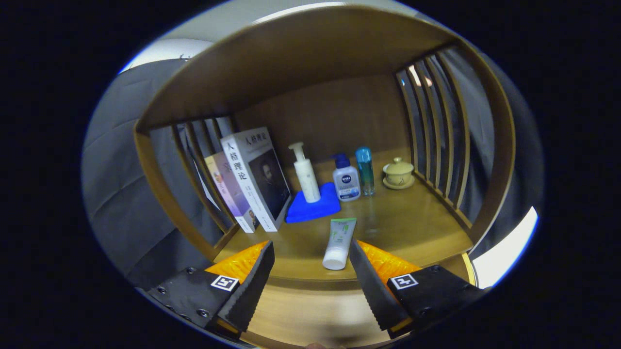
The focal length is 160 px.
From the spot at pixel (421, 177) to the countertop at pixel (412, 223) it is 8 inches.
From the spot at pixel (250, 141) to the spot at pixel (268, 185) it is 5 inches.
From the spot at pixel (444, 192) to the spot at pixel (223, 118) it is 26 inches.
From the spot at pixel (392, 156) to the spot at pixel (320, 110) it is 10 inches.
Relative to the camera, the countertop at pixel (412, 223) sits at a depth of 10 inches.
